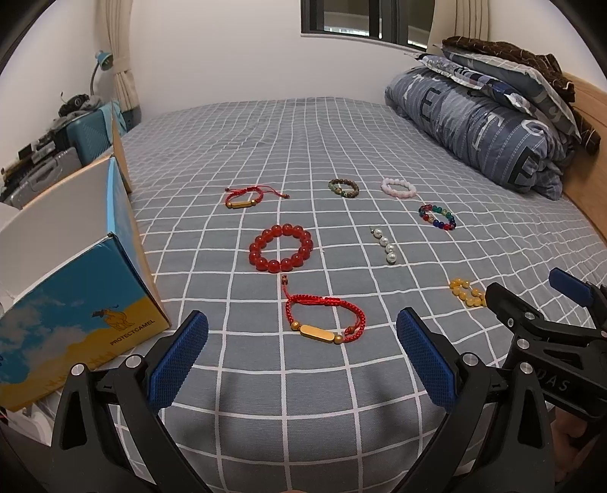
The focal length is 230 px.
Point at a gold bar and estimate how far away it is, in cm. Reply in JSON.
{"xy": [319, 334], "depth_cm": 18.3}
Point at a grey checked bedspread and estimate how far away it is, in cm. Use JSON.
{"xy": [275, 410], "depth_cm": 13.5}
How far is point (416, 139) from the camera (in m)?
0.768
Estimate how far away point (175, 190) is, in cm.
39.5
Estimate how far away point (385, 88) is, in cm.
99.2
